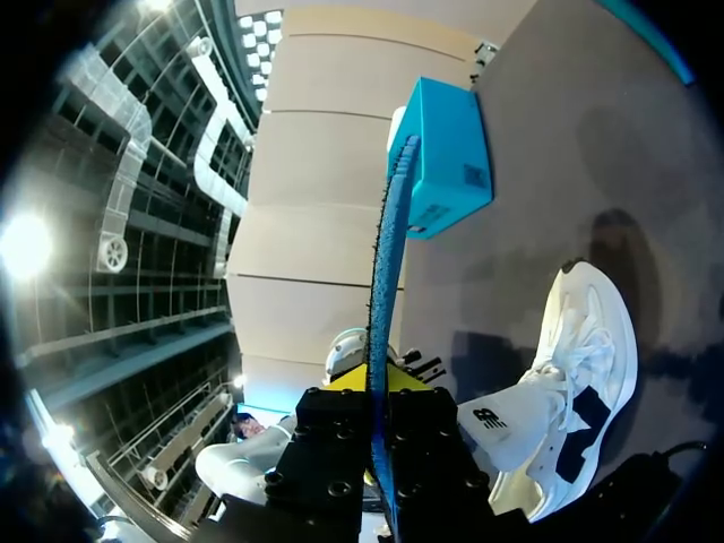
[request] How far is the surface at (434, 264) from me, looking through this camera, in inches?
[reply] 25.5
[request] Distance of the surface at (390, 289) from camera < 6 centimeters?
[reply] no
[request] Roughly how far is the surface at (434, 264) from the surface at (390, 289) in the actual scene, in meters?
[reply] 0.586
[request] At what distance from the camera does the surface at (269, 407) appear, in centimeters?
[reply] 174.8
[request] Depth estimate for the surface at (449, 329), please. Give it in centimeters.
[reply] 52.1
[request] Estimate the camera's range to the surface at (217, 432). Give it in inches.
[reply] 182.6
